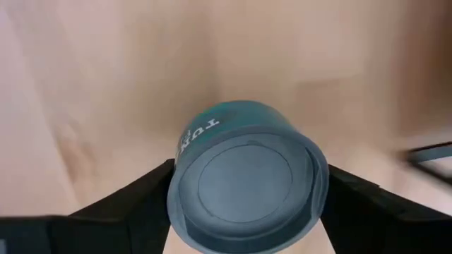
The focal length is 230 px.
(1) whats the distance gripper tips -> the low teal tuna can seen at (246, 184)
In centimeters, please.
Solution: About 1.8 cm
